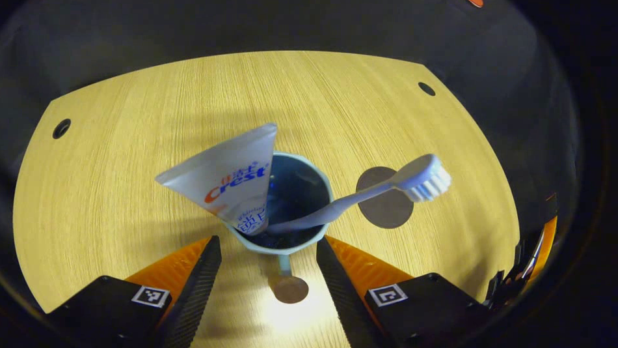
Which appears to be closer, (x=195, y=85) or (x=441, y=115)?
(x=195, y=85)

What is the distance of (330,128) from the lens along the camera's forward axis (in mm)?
341

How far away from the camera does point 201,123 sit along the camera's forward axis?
11.50 inches

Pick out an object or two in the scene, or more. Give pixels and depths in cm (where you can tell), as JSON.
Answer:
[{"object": "coaster", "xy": [386, 197], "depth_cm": 30.3}, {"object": "cup", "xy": [283, 205]}]

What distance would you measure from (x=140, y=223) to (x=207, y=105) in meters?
0.248

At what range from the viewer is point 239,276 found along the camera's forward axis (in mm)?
214

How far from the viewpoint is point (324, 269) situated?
13.3cm

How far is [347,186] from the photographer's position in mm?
299

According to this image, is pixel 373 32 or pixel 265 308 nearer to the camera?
pixel 265 308

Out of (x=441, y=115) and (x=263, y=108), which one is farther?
(x=441, y=115)

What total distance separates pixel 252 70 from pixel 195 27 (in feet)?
0.529

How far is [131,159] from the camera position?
0.764 feet

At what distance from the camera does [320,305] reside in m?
0.217

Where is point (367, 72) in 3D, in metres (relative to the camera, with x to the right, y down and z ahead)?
(0.161, -0.282, 0.448)

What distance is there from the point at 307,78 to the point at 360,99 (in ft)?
0.399

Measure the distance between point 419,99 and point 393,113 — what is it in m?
0.152

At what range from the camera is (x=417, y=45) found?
0.423 m

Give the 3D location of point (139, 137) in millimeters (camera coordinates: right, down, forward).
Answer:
(-279, -65, 252)
